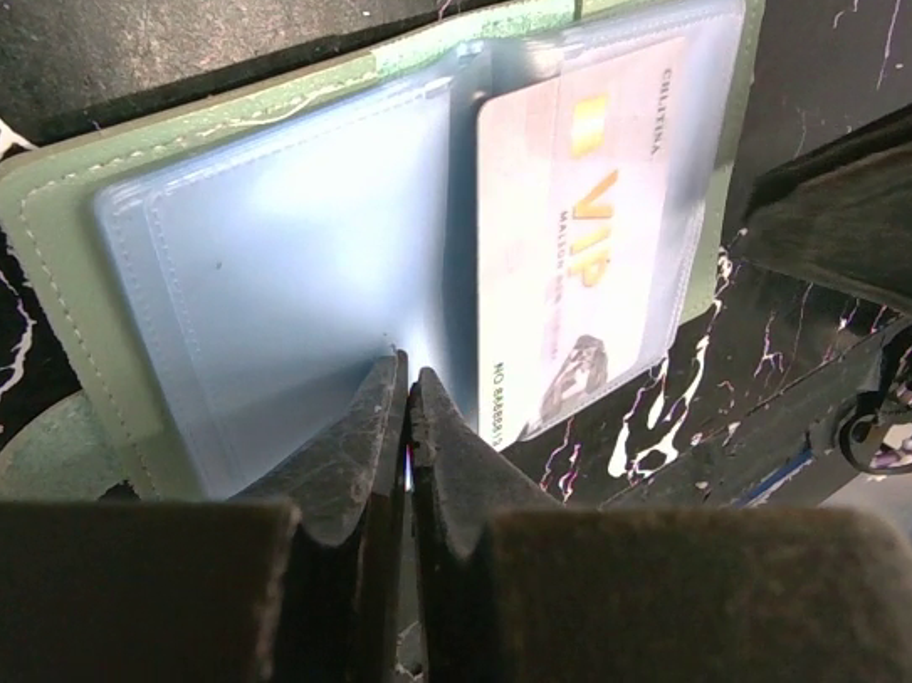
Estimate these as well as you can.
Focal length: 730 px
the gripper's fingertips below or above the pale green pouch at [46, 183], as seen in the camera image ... below
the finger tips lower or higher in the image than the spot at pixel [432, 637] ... higher
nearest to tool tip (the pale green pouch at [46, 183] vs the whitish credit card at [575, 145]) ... whitish credit card
